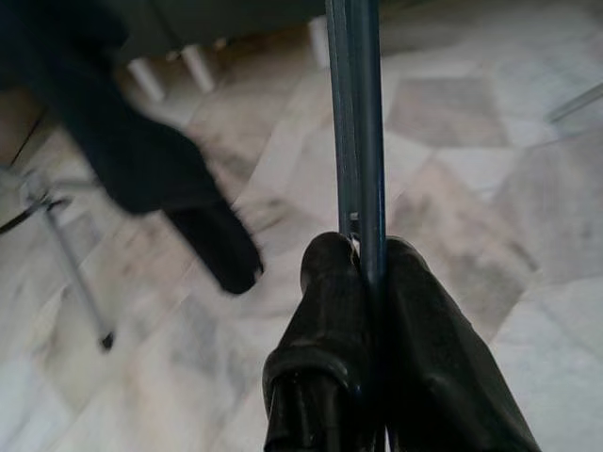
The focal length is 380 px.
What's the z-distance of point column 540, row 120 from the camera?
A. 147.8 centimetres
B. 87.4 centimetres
B. 87.4 centimetres
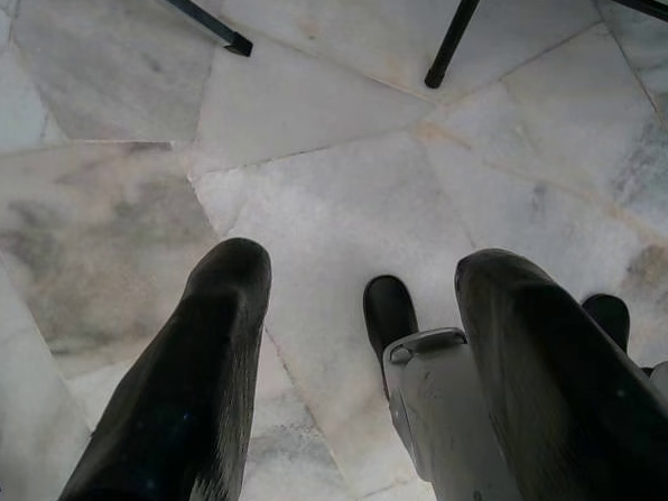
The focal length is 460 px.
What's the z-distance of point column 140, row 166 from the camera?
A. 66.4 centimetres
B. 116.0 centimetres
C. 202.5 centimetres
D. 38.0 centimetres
A. 66.4 centimetres
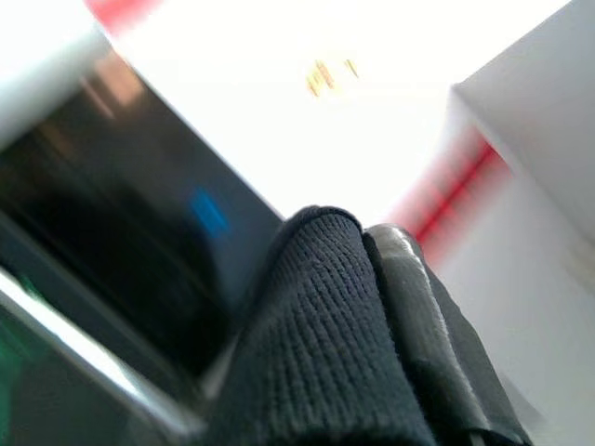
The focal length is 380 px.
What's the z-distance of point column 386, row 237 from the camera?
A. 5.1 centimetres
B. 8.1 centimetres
B. 8.1 centimetres
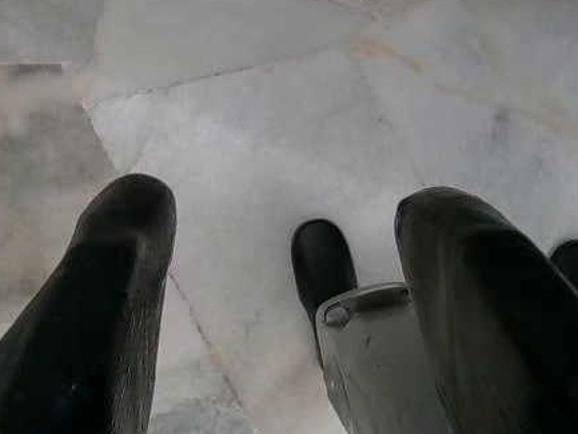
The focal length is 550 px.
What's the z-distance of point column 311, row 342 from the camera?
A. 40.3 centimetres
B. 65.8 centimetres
B. 65.8 centimetres
